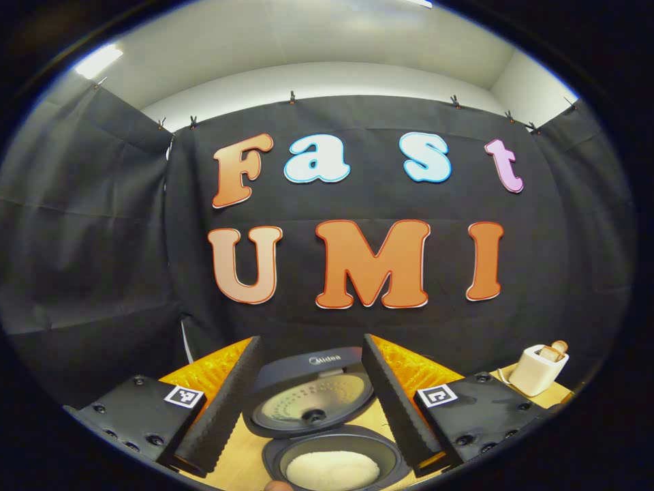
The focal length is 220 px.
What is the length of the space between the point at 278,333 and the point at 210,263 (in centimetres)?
39.4

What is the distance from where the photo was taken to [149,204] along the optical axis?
2.206 feet

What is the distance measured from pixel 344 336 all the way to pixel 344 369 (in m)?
0.444

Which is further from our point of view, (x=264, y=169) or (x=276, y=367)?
(x=264, y=169)

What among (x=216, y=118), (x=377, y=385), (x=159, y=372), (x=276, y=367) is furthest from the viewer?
(x=216, y=118)

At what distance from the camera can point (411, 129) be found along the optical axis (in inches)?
26.13

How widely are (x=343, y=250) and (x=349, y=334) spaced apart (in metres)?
0.301

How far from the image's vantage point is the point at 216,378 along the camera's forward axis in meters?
0.081

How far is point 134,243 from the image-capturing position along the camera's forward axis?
578mm

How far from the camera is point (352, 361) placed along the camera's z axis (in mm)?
224

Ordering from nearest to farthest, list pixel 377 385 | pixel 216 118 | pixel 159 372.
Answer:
pixel 377 385 → pixel 159 372 → pixel 216 118

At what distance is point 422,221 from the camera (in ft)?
2.038

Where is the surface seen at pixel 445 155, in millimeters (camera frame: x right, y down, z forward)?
(429, -364, 634)

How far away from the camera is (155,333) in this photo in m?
0.568

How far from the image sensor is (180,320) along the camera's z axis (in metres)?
0.715

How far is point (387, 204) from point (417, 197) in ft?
0.347

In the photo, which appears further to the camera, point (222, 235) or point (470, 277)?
point (222, 235)

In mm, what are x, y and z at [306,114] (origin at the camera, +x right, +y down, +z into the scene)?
(-68, -609, 738)

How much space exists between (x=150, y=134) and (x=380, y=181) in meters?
1.054

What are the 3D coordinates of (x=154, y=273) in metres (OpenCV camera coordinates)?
(-0.677, 0.122, 0.654)

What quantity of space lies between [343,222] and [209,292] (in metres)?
0.601

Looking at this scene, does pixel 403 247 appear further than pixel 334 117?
No

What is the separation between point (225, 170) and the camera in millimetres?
743
